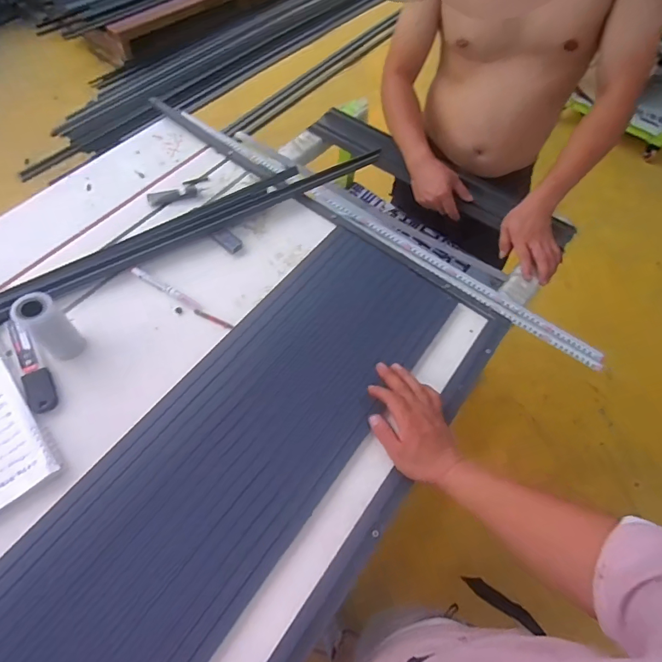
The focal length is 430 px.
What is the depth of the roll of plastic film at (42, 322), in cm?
58.2
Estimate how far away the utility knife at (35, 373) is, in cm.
60.5
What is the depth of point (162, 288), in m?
0.685
